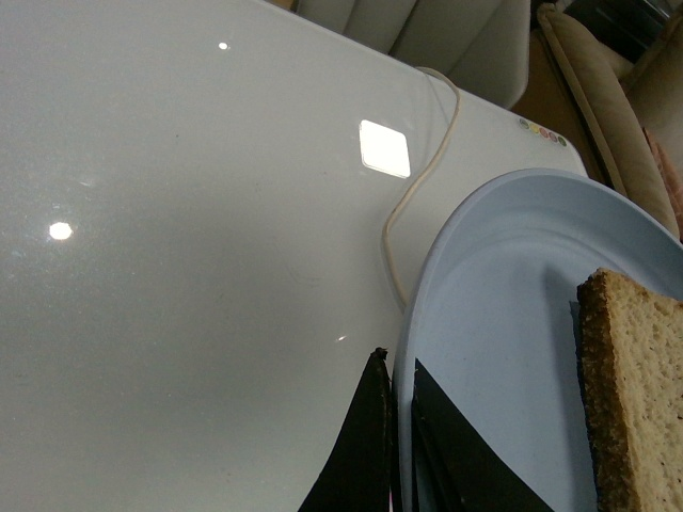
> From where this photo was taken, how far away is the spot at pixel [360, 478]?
approximately 6.4 cm
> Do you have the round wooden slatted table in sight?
nope
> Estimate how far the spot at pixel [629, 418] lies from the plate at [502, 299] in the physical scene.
approximately 5.0 cm
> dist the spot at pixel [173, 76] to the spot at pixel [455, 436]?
approximately 46.9 cm
